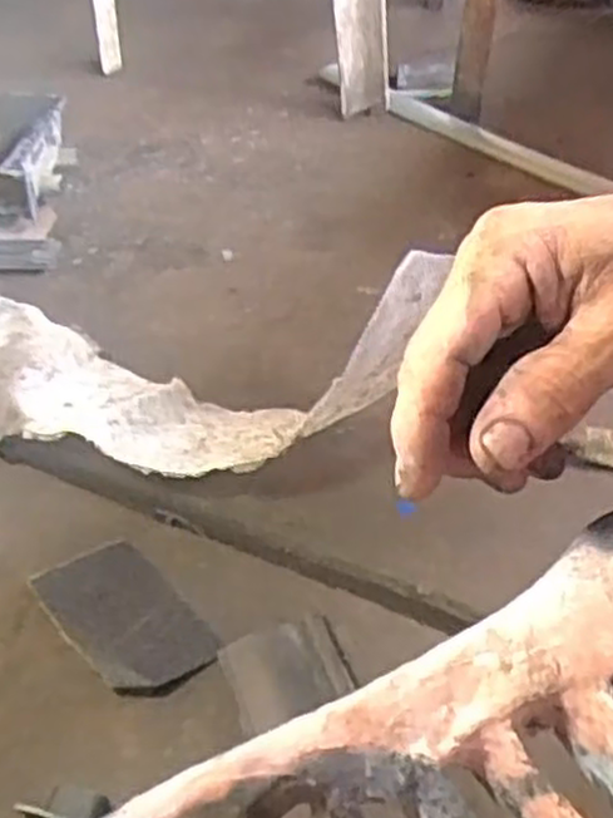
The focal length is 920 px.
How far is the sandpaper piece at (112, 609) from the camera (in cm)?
56.5
